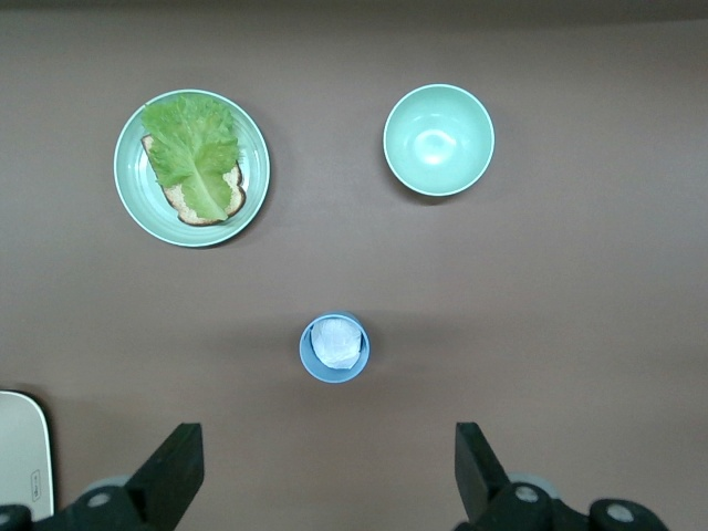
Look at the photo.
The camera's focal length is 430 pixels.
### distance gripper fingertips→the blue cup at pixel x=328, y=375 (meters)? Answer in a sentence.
From the fingertips, the distance to the blue cup at pixel x=328, y=375 comes to 0.380 meters.

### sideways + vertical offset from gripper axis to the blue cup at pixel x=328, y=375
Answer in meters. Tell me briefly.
It's 0.027 meters left and 0.102 meters down.

